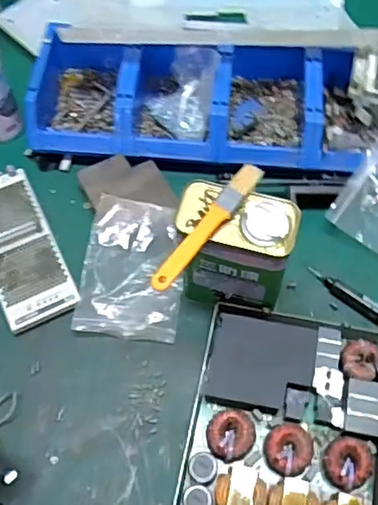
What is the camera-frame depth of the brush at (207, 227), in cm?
54.0
